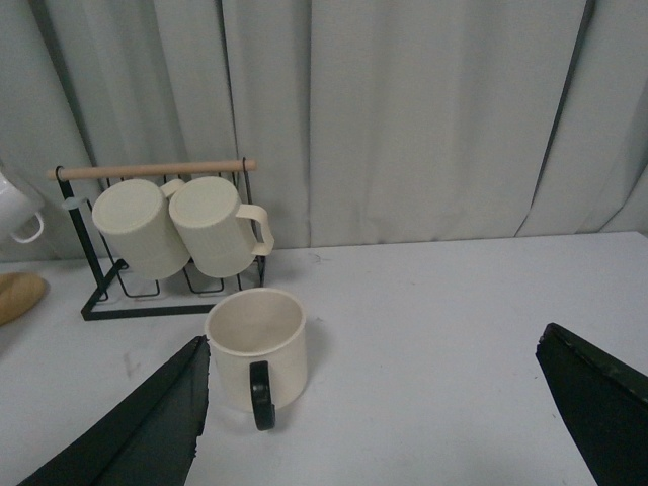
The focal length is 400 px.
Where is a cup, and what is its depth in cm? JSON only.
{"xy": [255, 326], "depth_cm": 44.0}
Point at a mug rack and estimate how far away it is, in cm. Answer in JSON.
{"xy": [237, 167], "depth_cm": 48.6}
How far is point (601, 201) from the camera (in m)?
0.63
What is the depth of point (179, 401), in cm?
8.2
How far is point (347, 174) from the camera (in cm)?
56.4
